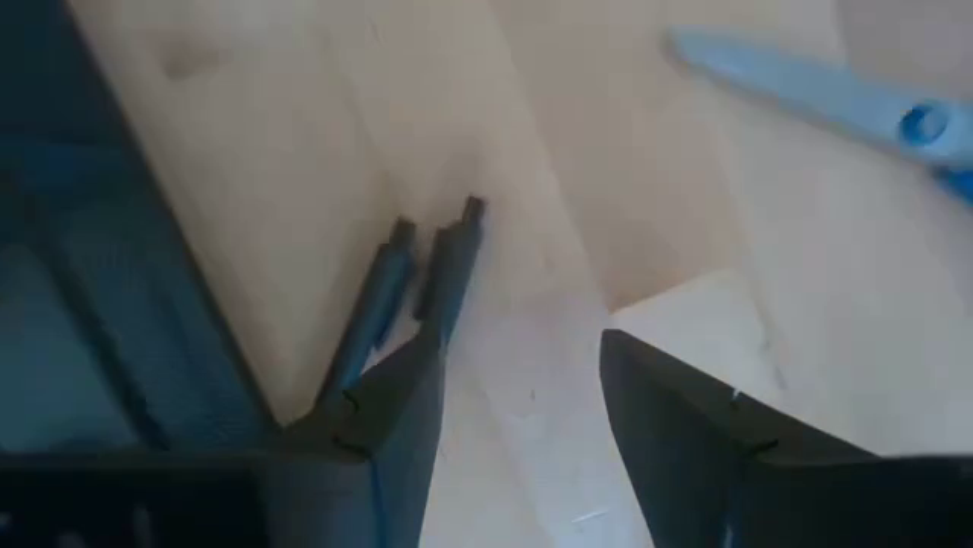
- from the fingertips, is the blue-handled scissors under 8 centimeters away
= no
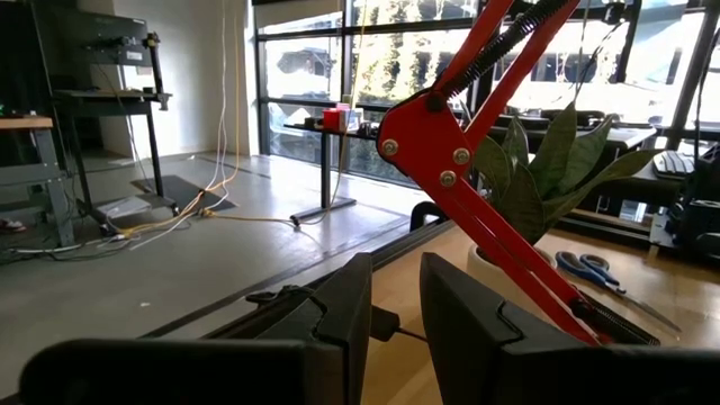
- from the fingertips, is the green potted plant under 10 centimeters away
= no
